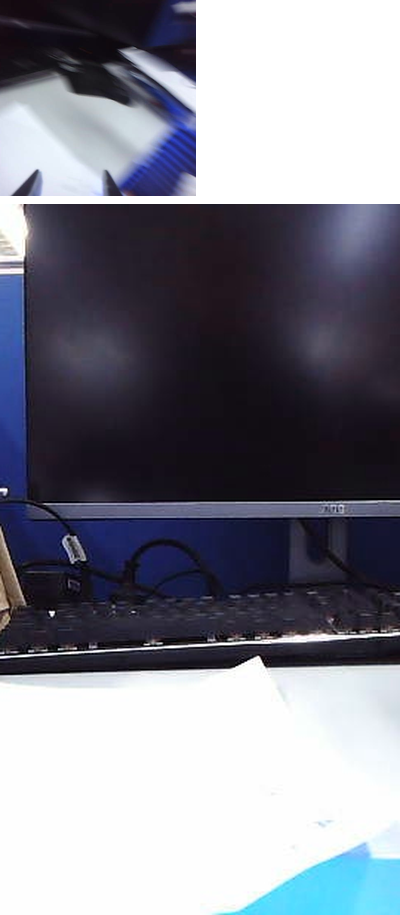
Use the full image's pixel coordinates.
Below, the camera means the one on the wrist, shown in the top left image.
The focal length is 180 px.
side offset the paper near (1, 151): 15.4 cm left
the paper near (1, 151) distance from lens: 34.1 cm
